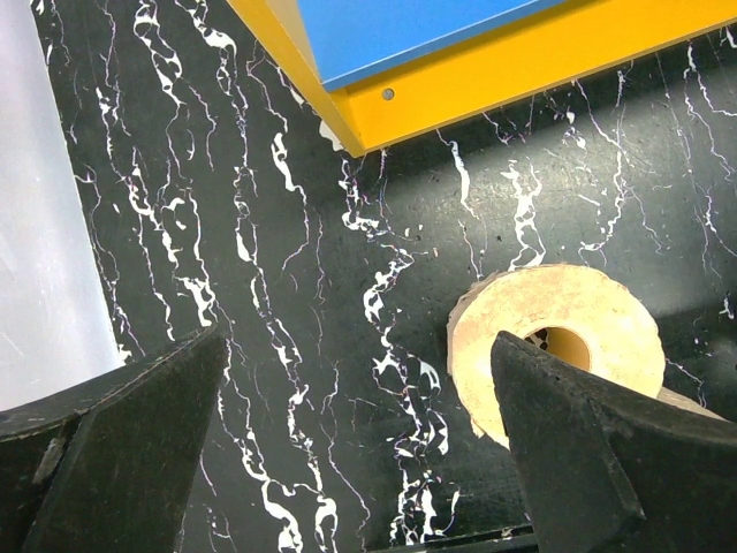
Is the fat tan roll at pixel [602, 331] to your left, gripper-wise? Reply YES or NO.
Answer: NO.
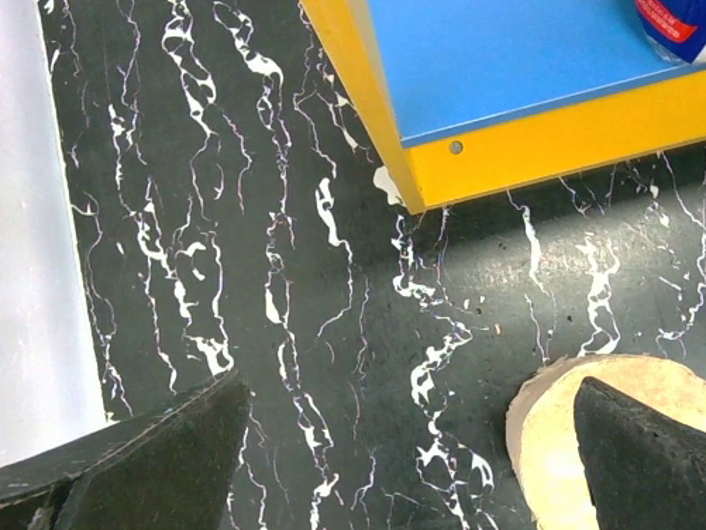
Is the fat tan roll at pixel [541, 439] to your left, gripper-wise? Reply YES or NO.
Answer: NO.
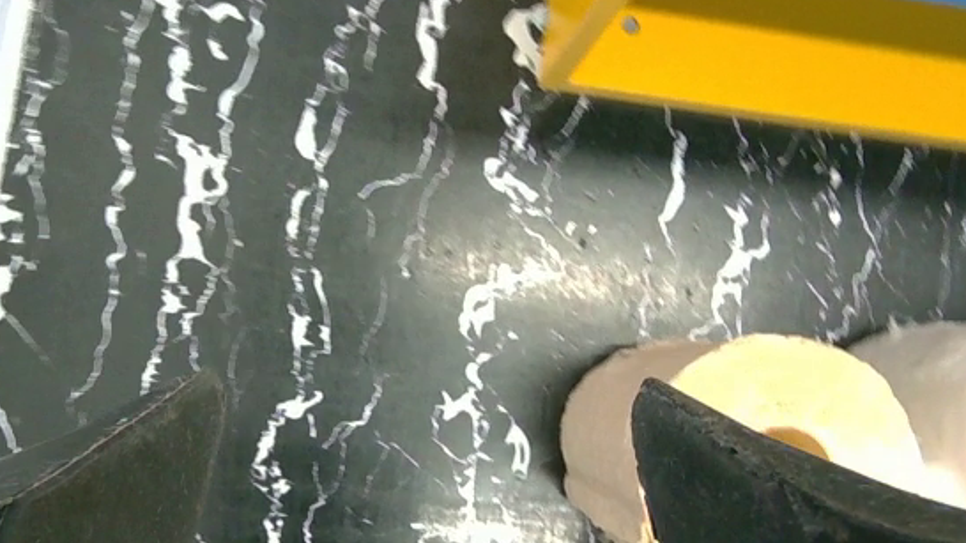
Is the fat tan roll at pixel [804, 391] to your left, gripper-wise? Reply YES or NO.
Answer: NO.
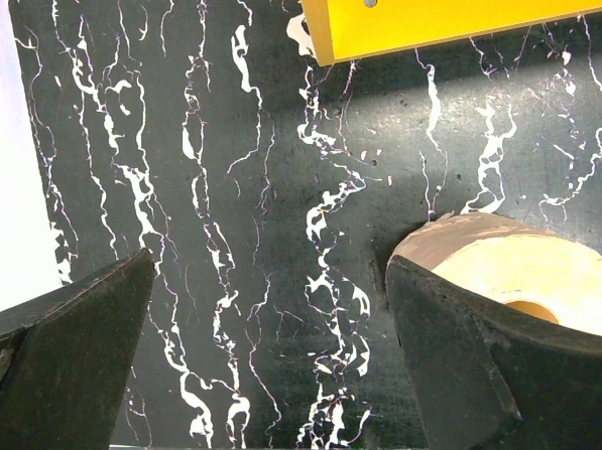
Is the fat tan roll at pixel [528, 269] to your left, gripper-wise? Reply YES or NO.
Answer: NO.
